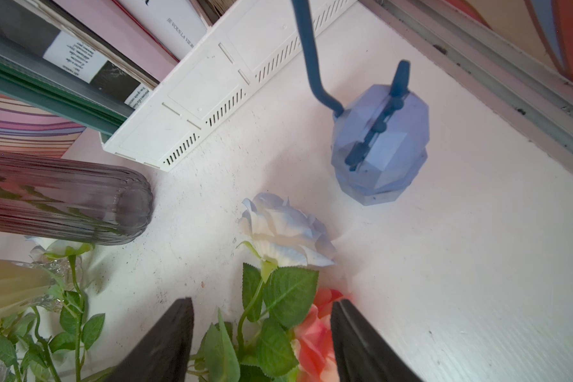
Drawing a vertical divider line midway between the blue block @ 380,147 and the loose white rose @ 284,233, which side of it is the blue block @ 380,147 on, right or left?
Right.

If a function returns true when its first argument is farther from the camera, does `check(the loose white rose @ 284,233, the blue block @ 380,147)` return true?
Yes.

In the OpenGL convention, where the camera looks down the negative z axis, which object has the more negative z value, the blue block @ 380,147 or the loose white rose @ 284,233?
The loose white rose.

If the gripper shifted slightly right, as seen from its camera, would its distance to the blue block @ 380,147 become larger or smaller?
Smaller.

